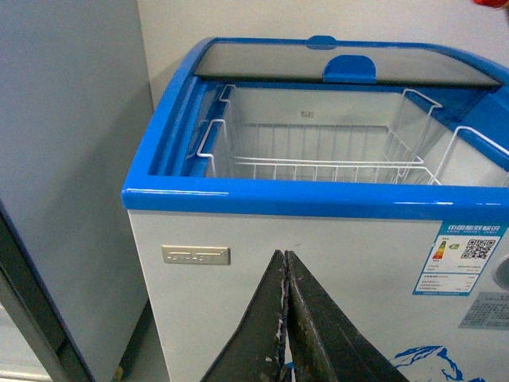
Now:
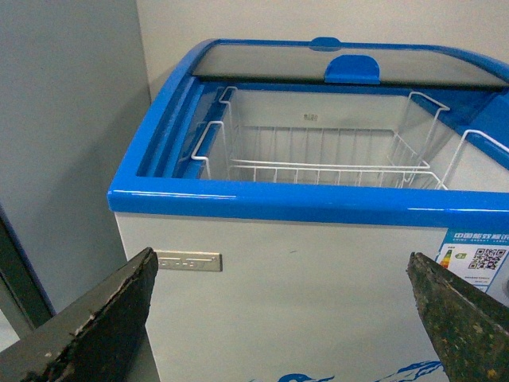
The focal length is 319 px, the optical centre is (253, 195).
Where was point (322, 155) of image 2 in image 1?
[319, 151]
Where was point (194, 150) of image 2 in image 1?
[199, 148]
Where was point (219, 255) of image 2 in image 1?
[228, 249]
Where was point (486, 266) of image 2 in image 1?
[477, 255]
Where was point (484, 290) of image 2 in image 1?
[475, 278]
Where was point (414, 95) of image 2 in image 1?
[408, 92]
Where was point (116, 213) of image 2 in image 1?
[129, 211]
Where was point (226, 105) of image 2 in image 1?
[226, 103]
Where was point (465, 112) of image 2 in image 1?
[457, 109]
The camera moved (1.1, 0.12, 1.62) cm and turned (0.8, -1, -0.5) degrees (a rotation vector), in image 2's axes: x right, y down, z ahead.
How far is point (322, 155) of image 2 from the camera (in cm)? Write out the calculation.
Match in image 1: (319, 151)
Lens distortion: small
Corrected for the turn = (319, 151) rotated by (-0.8, 1, 0.5) degrees = (325, 156)
Disparity in x = 325 - 322 = 3 px, too small to triangulate
Depth by eye: about 81.6 cm
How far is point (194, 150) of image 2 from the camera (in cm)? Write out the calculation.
Match in image 1: (199, 148)
Lens distortion: small
Corrected for the turn = (199, 148) rotated by (-0.8, 1, 0.5) degrees = (205, 152)
Disparity in x = 205 - 194 = 11 px
Pixels from centre = 205 - 253 = -48 px
Depth = (focal length * move right - pixels from centre * move ahead) / disparity = (319 * 1.1 - (-48) * 1.62) / 11 = (350.9 - (-77.76)) / 11 = 428.66 / 11 = 39.0 cm
